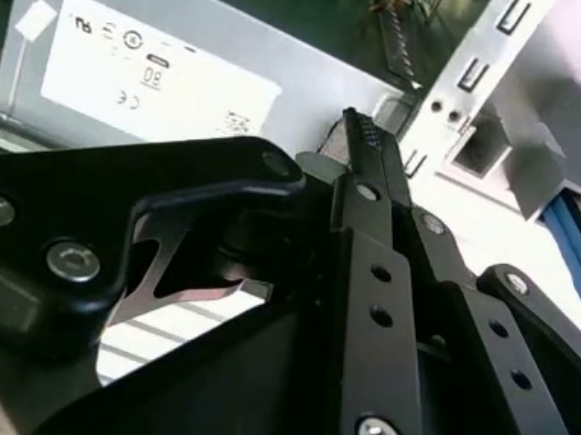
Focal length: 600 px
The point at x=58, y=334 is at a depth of 7 centimeters.
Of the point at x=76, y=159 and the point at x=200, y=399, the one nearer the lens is the point at x=200, y=399.
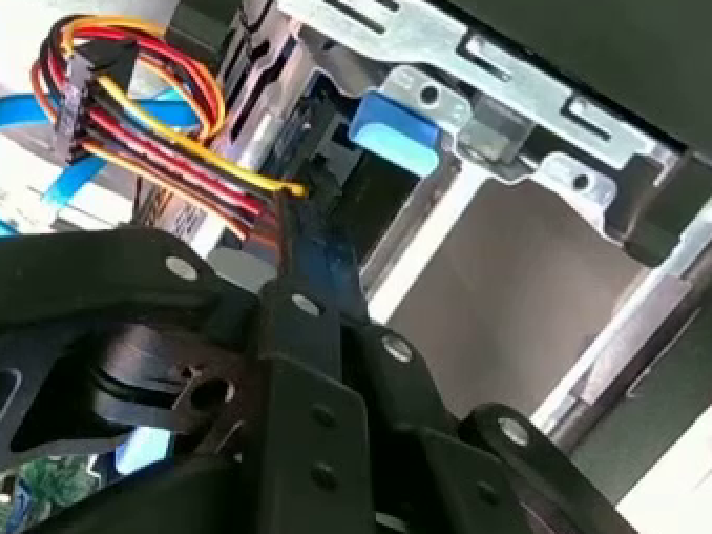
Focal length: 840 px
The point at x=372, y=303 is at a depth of 18 centimeters.
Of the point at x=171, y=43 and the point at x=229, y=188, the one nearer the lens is the point at x=171, y=43.
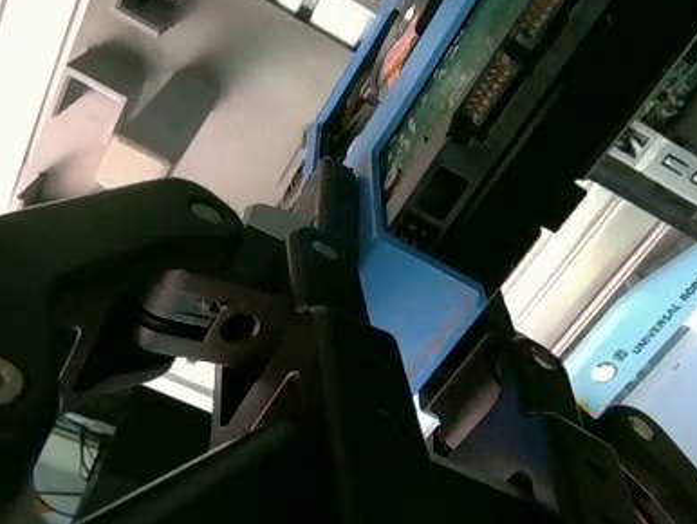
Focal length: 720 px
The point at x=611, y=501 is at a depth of 9 centimeters.
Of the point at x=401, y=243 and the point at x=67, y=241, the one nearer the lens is the point at x=67, y=241.
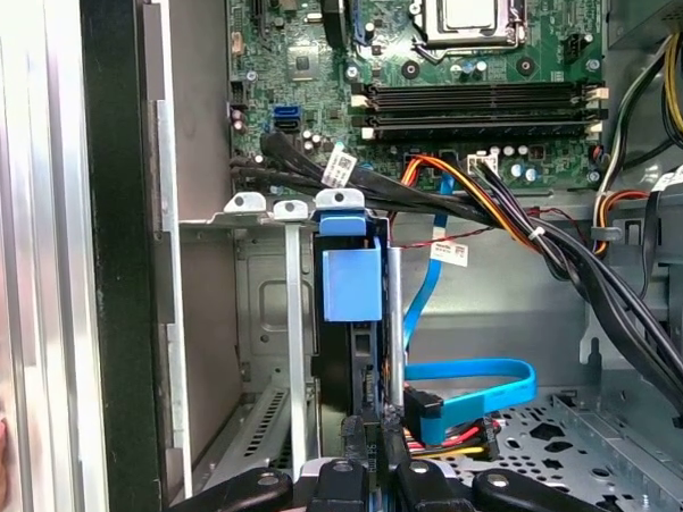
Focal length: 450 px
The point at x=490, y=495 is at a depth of 10 centimeters.
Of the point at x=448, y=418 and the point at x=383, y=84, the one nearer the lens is the point at x=448, y=418.
